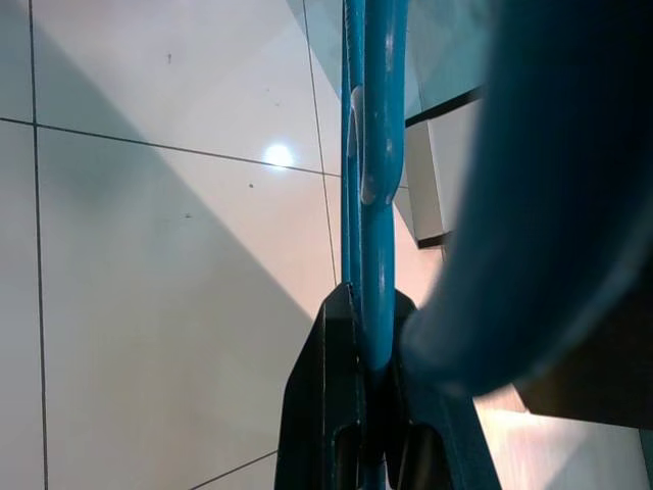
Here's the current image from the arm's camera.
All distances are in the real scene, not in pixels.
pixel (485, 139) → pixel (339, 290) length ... 1.6 inches
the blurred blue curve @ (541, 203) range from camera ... 2.7 inches
